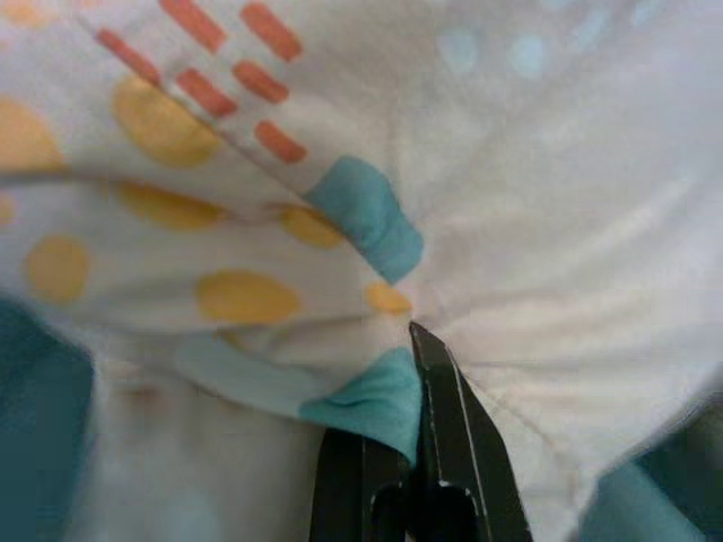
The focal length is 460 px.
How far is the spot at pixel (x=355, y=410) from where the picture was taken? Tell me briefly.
It's roughly 7.4 centimeters from the lens.

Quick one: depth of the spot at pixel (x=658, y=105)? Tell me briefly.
9.3 centimeters from the camera.

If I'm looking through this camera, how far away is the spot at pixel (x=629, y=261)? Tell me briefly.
Approximately 10.4 centimeters.

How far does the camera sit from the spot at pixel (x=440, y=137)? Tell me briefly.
That's 7.8 centimeters.

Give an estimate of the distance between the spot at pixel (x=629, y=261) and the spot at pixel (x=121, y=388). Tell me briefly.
roughly 10.9 centimeters

